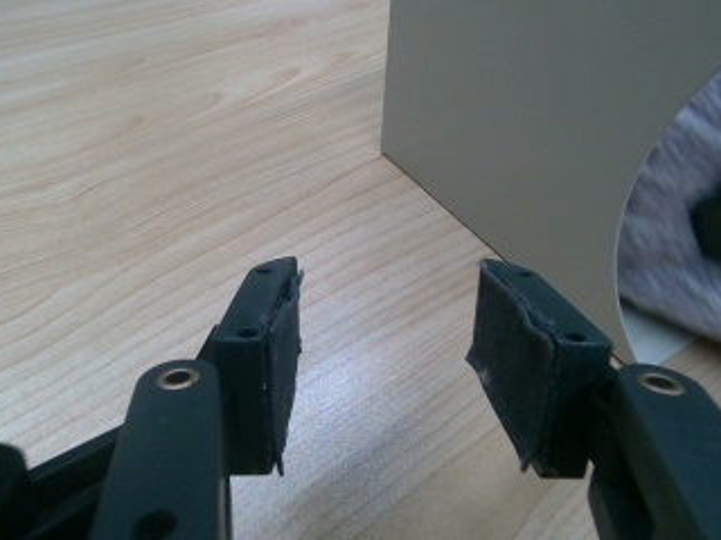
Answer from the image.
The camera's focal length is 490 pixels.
[request] Which is nearer to the camera, would you say: the spot at (643,100) or the towel at (679,212)?
Options: the towel at (679,212) | the spot at (643,100)
[reply] the spot at (643,100)
[request] Report the point-to-point distance between the towel at (679,212) and the spot at (354,34).
Options: 231 millimetres | 133 millimetres
[reply] 231 millimetres
[request] From where the camera stands, is the spot at (224,370) or the spot at (219,228) closer?
Options: the spot at (224,370) | the spot at (219,228)
[reply] the spot at (224,370)
[request] How far does the spot at (208,167) lie from the point of view of this shot?
Options: 478 millimetres | 716 millimetres | 318 millimetres | 212 millimetres
[reply] 212 millimetres
[request] Depth-wise, which is further back, the spot at (152,228) or the spot at (523,59)?
Options: the spot at (523,59) | the spot at (152,228)
[reply] the spot at (152,228)
